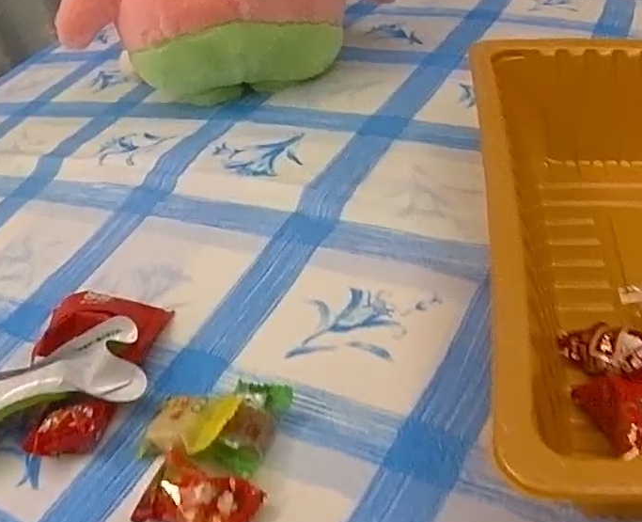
Is distance camera to the spot at column 401, row 70 smaller than 300 mm? Return a boolean. Answer: false
Which is further into the scene, the spot at column 640, row 102 or the spot at column 117, row 322? Answer: spot at column 640, row 102
Camera-to-spot at column 227, row 435 range? Report lengths in millimeters. Answer: 264
Tell me the distance from the camera to the spot at column 605, row 48. Report lengths in millimeters. Answer: 350
How far is the spot at column 605, row 48 from the spot at column 530, row 19? Report lengths in millimeters. Answer: 250
